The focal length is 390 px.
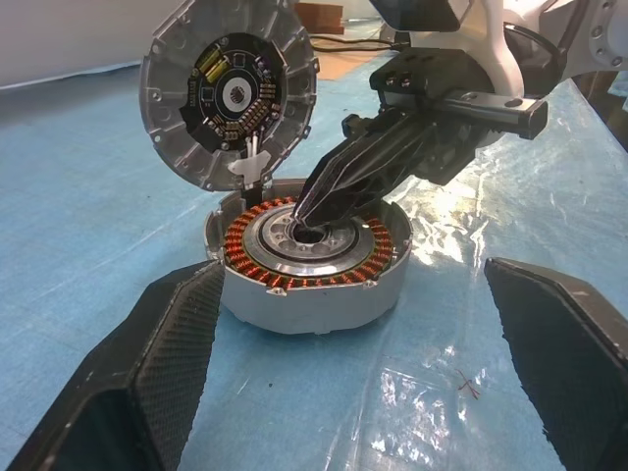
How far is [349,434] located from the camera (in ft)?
0.469

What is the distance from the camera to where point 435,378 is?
0.537 ft

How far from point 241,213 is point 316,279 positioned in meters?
0.063

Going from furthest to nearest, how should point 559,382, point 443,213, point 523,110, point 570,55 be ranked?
point 443,213 > point 570,55 > point 523,110 > point 559,382

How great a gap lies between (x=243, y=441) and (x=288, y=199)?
0.374 feet

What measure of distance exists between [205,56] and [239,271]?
88 mm

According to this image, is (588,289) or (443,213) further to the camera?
(443,213)

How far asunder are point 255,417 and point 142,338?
0.321ft

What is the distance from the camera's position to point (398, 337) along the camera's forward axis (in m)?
0.182

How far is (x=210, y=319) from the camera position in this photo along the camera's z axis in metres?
0.092

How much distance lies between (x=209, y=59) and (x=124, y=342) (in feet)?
0.416

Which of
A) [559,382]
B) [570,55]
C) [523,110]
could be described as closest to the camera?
[559,382]

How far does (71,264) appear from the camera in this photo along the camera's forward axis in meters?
0.215

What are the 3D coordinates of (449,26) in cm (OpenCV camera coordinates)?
(5.5, -8.9, 15.8)

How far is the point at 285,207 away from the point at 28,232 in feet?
0.571

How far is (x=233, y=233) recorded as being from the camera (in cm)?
18.3

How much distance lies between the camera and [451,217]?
0.893 ft

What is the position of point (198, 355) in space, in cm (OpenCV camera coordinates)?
(-2.6, 2.5, 8.3)

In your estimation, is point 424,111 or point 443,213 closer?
point 424,111

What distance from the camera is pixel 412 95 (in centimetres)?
16.5

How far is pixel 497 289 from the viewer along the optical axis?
0.098m

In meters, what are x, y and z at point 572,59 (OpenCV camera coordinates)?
(0.141, -0.100, 0.211)

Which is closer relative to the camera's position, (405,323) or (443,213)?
(405,323)
